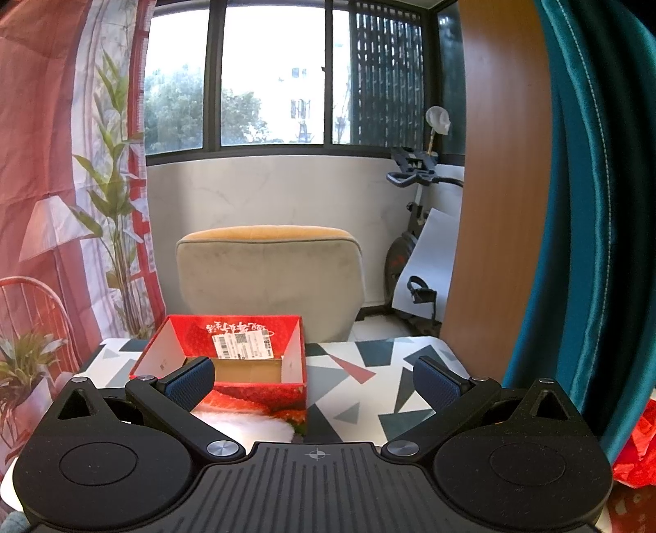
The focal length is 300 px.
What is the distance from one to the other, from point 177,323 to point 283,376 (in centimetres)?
27.3

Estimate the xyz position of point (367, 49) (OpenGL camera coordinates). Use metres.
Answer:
(0.383, 1.683, -1.662)

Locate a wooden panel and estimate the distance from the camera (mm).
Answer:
[492, 184], 576 mm

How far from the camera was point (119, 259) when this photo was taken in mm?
837

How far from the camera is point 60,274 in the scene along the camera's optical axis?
1.838 ft

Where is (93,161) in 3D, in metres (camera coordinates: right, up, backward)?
(-0.615, 0.354, -0.641)

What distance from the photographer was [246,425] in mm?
402

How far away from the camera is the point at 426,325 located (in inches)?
58.26

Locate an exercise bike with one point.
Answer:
[410,245]

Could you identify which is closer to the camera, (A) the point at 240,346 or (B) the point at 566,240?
(B) the point at 566,240

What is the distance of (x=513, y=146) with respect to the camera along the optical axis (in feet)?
1.589

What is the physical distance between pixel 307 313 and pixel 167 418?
0.679 metres

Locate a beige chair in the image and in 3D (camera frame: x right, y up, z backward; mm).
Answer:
(270, 279), at (-93, 17, -663)

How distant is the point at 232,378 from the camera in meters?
0.639

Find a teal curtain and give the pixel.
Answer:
(594, 226)

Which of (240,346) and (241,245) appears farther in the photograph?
(240,346)

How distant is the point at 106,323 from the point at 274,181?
1.316m

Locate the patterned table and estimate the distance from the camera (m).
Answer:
(361, 376), 0.670 m

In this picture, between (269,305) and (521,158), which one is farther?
(269,305)

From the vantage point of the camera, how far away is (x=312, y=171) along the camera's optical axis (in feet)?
5.908

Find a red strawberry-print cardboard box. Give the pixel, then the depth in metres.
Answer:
(230,361), 0.692 metres

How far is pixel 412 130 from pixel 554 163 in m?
1.861

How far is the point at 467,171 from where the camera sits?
0.664 metres
